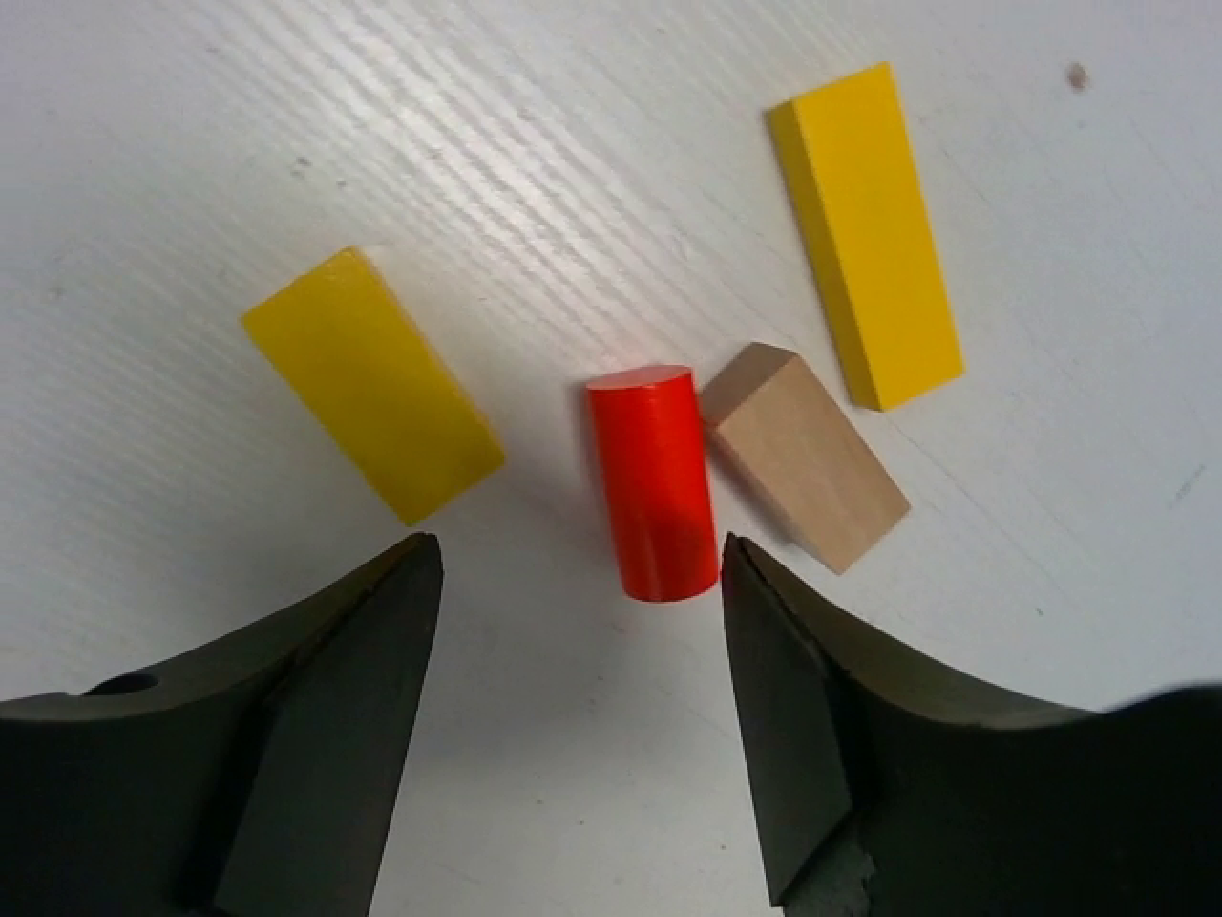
Find the true width of the wood block @ (774, 419).
Options: 0.026m | 0.049m
-> 0.026m
Find the true width of the yellow block @ (842, 138).
Options: 0.055m | 0.027m
-> 0.027m
Next, the distance between the wood block @ (774, 419) and the red cylinder @ (646, 411).
Options: 0.049m | 0.029m
-> 0.029m
Guess the length of the wood block @ (774, 419).
Options: 0.054m | 0.101m | 0.029m
-> 0.054m
